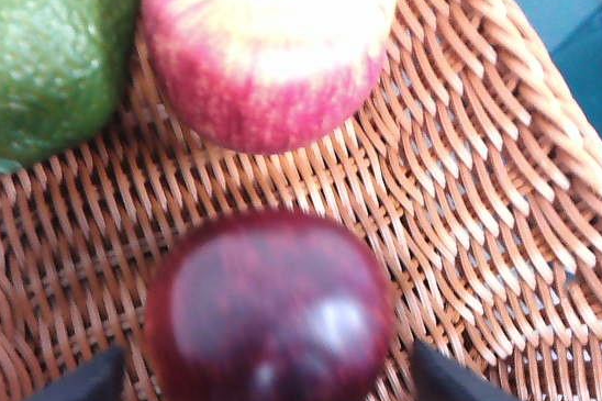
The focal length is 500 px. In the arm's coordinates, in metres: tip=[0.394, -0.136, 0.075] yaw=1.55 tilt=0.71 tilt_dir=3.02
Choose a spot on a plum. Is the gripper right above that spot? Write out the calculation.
Plum: pixel (267, 324)
Going straight down, the gripper lands at: (273, 356)
Gap right in the image ≈ -0.004 m
Gap up in the image ≈ 0.004 m
Image right, in the arm's axes = (cos(yaw), sin(yaw)) = (cos(1.55), sin(1.55)) = (0.021, 1.000)
Image up, in the arm's axes = (-sin(yaw), cos(yaw)) = (-1.000, 0.021)
Move = gap right · image right + gap up · image up = -0.004 · (0.021, 1.000) + 0.004 · (-1.000, 0.021) = (-0.004, -0.004) m
Goal = tip + move = (0.394, -0.136) + (-0.004, -0.004) = (0.390, -0.140) m
Length of the move = √((-0.004)² + (-0.004)²) = 0.006 m
Lined up (within 0.02 m)? 0.006 < 0.02, so yes
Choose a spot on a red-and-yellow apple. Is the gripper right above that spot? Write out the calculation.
Red-and-yellow apple: pixel (262, 62)
Going straight down, the gripper lands at: (273, 356)
Gap right in the image ≈ -0.005 m
Gap up in the image ≈ 0.066 m
Image right, in the arm's axes = (cos(yaw), sin(yaw)) = (cos(1.55), sin(1.55)) = (0.021, 1.000)
Image up, in the arm's axes = (-sin(yaw), cos(yaw)) = (-1.000, 0.021)
Move = gap right · image right + gap up · image up = -0.005 · (0.021, 1.000) + 0.066 · (-1.000, 0.021) = (-0.066, -0.004) m
Goal = tip + move = (0.394, -0.136) + (-0.066, -0.004) = (0.328, -0.140) m
Length of the move = √((-0.066)² + (-0.004)²) = 0.066 m
Lined up (within 0.02 m)? 0.066 ≥ 0.02, so no
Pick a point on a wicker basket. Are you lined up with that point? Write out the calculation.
Wicker basket: pixel (481, 192)
Going straight down, the gripper lands at: (273, 356)
Gap right in the image ≈ 0.066 m
Gap up in the image ≈ 0.051 m
Image right, in the arm's axes = (cos(yaw), sin(yaw)) = (cos(1.55), sin(1.55)) = (0.021, 1.000)
Image up, in the arm's axes = (-sin(yaw), cos(yaw)) = (-1.000, 0.021)
Move = gap right · image right + gap up · image up = 0.066 · (0.021, 1.000) + 0.051 · (-1.000, 0.021) = (-0.050, 0.067) m
Goal = tip + move = (0.394, -0.136) + (-0.050, 0.067) = (0.344, -0.069) m
Length of the move = √((-0.050)² + 0.067²) = 0.084 m
Lined up (within 0.02 m)? 0.084 ≥ 0.02, so no
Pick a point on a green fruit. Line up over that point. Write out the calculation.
Green fruit: pixel (21, 62)
Going straight down, the gripper lands at: (273, 356)
Gap right in the image ≈ -0.065 m
Gap up in the image ≈ 0.071 m
Image right, in the arm's axes = (cos(yaw), sin(yaw)) = (cos(1.55), sin(1.55)) = (0.021, 1.000)
Image up, in the arm's axes = (-sin(yaw), cos(yaw)) = (-1.000, 0.021)
Move = gap right · image right + gap up · image up = -0.065 · (0.021, 1.000) + 0.071 · (-1.000, 0.021) = (-0.072, -0.064) m
Goal = tip + move = (0.394, -0.136) + (-0.072, -0.064) = (0.322, -0.200) m
Length of the move = √((-0.072)² + (-0.064)²) = 0.096 m
Already lined up (within 0.02 m)? 0.096 ≥ 0.02, so no
